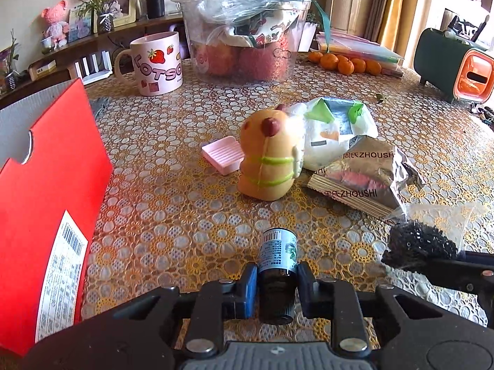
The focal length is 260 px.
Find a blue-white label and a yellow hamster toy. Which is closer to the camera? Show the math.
Blue-white label: at (277, 263), depth ≈ 13.5 cm
Yellow hamster toy: at (269, 155), depth ≈ 18.2 cm
Compare the depths: 13.5 < 18.2
Closer to the camera: blue-white label
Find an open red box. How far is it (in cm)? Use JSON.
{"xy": [52, 190], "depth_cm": 12.6}
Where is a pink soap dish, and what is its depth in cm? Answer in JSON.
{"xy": [223, 153], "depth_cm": 24.7}
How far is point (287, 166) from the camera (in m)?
0.19
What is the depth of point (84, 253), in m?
0.16
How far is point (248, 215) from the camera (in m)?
0.21
